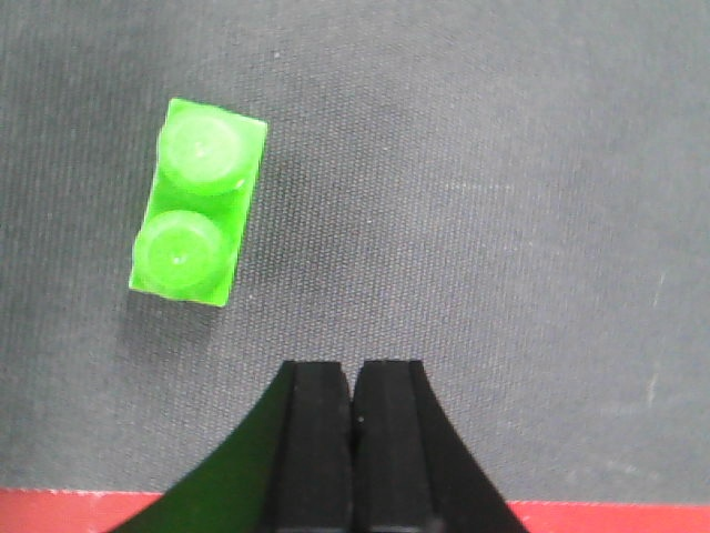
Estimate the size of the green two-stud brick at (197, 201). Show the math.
Actual span ≈ 6.1 cm
Edges: (175, 299), (219, 107)
Apparent span = √((219 - 175)² + (299 - 107)²) = 197 px
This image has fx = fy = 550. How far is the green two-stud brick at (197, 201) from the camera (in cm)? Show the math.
Distance = focal length · actual span / apparent span = 550 · 6.1 / 197 = 17.0 cm
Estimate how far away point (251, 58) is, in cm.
21.9
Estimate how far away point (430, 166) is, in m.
0.23
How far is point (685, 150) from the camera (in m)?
0.25
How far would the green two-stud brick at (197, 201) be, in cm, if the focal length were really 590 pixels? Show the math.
Distance = focal length · actual span / apparent span = 590 · 6.1 / 197 = 18.3 cm
